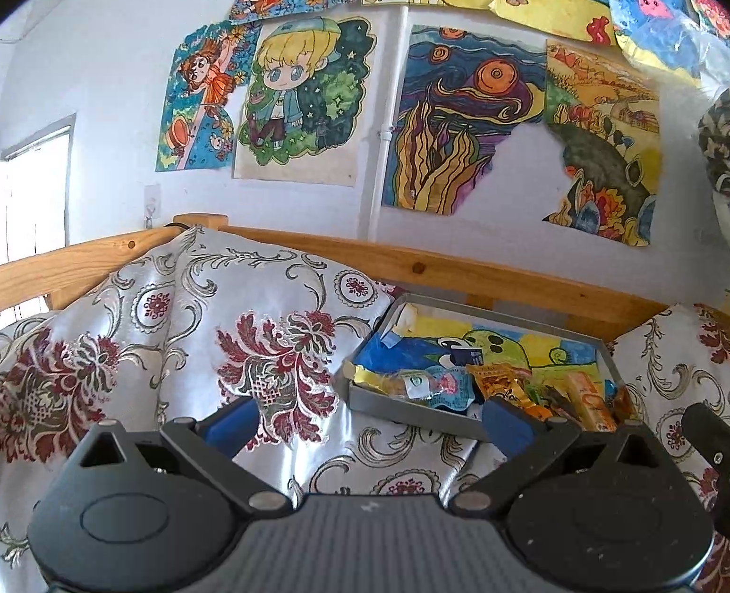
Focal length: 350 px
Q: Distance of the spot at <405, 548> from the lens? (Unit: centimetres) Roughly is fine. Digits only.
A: 5
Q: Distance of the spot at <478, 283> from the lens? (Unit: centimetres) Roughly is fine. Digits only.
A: 55
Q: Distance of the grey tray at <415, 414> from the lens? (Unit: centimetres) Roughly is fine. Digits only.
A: 35
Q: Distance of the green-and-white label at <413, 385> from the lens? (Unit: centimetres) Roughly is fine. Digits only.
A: 36
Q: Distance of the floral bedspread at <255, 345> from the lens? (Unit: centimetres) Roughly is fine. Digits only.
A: 38
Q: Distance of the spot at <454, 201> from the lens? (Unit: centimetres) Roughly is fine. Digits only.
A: 59
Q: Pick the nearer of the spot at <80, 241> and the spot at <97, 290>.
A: spot at <97, 290>
